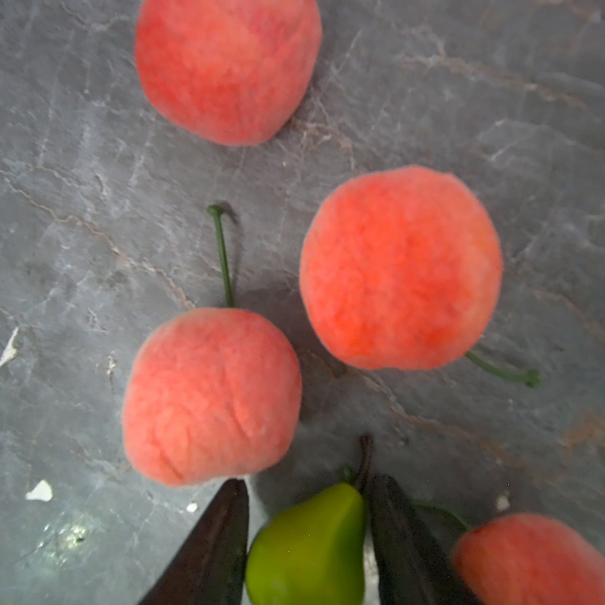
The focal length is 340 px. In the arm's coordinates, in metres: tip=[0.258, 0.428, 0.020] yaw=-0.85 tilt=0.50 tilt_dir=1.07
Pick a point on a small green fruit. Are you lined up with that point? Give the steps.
Small green fruit: at (305, 550)
Going straight down, the gripper lands at: (303, 494)
Offset right in the picture ≈ 0.004 m
Offset up in the picture ≈ -0.003 m
Picture right, in the arm's axes = (cos(yaw), sin(yaw)) = (cos(-0.85), sin(-0.85)) = (0.660, -0.751)
Picture up, in the arm's axes = (-sin(yaw), cos(yaw)) = (0.751, 0.660)
Move = offset right × picture right + offset up × picture up = 0.004 × (0.660, -0.751) + (-0.003) × (0.751, 0.660) = (0.000, -0.005) m
Target = tip + move = (0.258, 0.428) + (0.000, -0.005) = (0.258, 0.423) m
Length of the move = √(0.000² + (-0.005)²) = 0.005 m
Lined up (within 0.02 m)? 0.005 < 0.02, so yes
